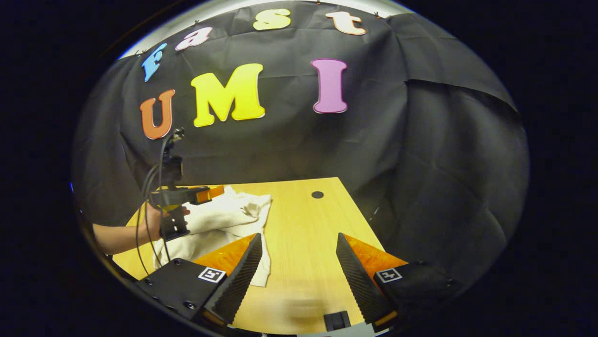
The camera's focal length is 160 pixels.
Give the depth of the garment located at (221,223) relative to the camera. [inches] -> It's 17.8 in away.
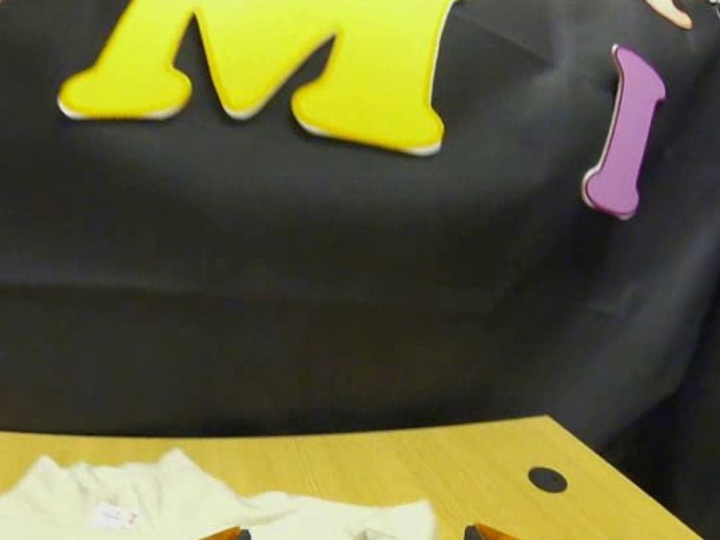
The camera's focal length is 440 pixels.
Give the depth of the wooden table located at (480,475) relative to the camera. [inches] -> It's 15.3 in away.
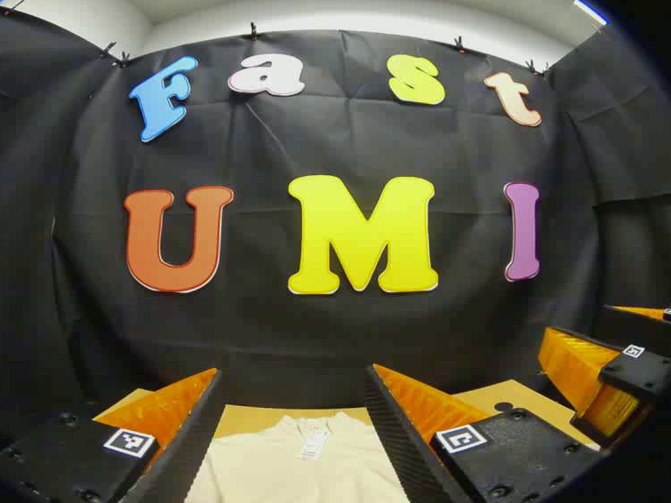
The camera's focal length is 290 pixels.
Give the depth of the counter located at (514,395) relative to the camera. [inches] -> It's 21.6 in away.
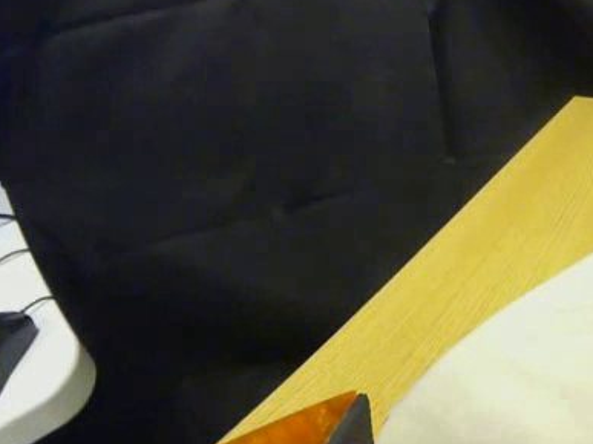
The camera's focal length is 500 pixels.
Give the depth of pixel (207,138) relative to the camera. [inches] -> It's 25.8 in away.
